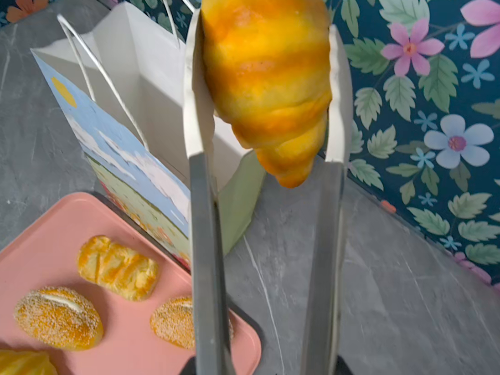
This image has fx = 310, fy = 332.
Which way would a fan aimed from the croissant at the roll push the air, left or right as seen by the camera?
left
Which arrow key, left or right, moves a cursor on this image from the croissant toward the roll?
left
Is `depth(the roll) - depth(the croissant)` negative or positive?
positive
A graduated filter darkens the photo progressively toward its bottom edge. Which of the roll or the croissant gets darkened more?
the roll
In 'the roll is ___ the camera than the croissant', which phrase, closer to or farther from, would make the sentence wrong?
closer to
